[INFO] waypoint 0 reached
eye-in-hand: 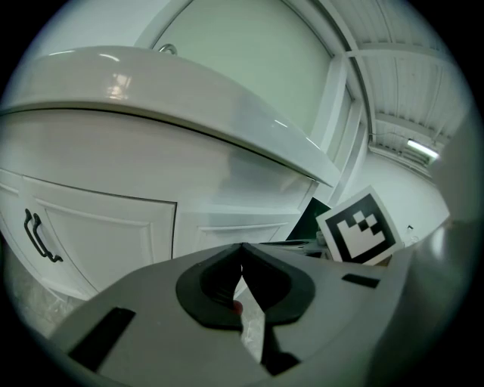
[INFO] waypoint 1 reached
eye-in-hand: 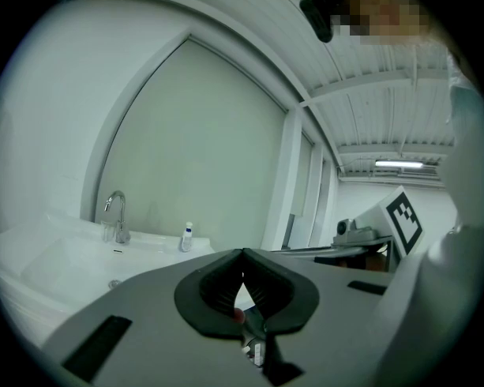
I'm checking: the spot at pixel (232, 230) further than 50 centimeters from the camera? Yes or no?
yes

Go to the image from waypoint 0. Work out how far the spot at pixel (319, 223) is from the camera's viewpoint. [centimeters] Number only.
9.6

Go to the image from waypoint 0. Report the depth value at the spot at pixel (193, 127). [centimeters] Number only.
9.2

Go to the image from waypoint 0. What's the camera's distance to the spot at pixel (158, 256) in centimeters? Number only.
15.5

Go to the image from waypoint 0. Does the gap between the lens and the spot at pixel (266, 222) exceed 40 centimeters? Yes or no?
no

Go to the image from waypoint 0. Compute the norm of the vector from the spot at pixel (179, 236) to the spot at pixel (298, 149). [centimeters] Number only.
20.9

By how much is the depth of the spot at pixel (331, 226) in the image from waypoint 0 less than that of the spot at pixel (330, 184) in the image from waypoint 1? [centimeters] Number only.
230.6

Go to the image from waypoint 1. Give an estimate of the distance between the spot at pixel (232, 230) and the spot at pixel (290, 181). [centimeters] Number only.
84.5

